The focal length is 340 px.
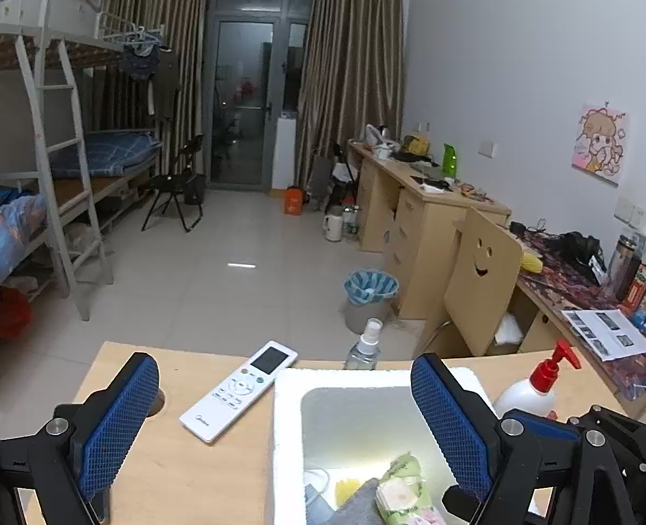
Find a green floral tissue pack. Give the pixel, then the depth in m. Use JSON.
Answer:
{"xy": [413, 510], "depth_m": 0.200}

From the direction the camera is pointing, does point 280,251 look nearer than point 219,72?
Yes

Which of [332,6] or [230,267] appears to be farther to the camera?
[332,6]

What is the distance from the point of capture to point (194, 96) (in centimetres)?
293.3

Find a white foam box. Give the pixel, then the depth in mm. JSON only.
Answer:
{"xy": [287, 428], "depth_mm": 199}

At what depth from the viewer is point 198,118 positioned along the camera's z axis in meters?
3.072

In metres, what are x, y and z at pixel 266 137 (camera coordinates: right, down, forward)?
(-0.581, -1.335, 3.382)

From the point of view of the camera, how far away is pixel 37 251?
156.0cm

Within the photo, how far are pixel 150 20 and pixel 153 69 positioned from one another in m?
1.130

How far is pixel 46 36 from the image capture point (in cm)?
89.5

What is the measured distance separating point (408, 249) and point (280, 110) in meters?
2.357

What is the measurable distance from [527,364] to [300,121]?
3196mm

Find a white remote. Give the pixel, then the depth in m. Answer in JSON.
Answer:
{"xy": [238, 390], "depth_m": 0.386}

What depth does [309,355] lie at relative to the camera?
1533 mm

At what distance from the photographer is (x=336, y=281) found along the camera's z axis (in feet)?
7.121

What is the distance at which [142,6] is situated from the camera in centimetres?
237.7

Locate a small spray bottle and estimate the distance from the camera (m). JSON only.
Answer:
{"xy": [364, 346], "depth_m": 0.382}

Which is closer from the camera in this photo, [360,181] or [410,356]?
[410,356]

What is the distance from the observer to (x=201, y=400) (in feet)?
1.191

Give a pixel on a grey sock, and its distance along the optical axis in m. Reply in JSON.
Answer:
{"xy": [342, 521], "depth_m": 0.215}

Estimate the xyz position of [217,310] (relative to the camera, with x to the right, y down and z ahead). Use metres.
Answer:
(-0.556, 0.255, 1.721)

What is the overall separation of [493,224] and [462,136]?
1.516 m
